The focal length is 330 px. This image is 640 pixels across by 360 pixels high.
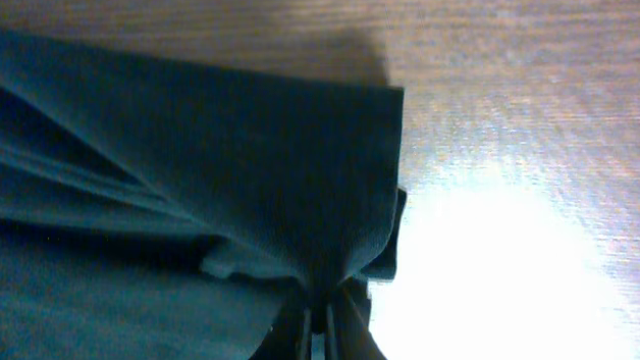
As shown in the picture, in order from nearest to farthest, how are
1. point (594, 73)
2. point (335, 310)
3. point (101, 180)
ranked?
point (335, 310), point (594, 73), point (101, 180)

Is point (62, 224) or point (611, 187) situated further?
point (62, 224)

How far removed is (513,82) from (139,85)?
6.65 inches

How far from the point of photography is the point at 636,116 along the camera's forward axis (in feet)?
0.46

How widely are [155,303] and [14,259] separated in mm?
85

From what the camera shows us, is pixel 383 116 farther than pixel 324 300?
Yes

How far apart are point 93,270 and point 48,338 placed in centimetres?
7.2

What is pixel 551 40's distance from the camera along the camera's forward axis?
0.14m

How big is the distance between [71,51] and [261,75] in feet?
0.32

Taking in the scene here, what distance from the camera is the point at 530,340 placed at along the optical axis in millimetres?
175

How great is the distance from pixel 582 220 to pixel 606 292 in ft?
0.14

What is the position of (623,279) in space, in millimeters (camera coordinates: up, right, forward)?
(-48, 146, 159)

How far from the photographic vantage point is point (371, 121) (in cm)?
14.9

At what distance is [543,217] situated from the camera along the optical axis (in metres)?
0.16

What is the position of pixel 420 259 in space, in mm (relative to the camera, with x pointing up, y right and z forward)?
(-41, 52, 171)

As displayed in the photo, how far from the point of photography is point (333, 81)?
0.496 feet

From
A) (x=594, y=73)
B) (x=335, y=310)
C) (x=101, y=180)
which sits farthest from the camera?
(x=101, y=180)

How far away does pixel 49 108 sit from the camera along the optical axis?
15.8 cm

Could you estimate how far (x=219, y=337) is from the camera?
0.594 ft

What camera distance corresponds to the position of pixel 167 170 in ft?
0.52

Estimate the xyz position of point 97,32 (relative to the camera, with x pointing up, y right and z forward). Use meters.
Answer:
(0.073, -0.110, 0.160)

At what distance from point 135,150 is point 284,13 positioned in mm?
96
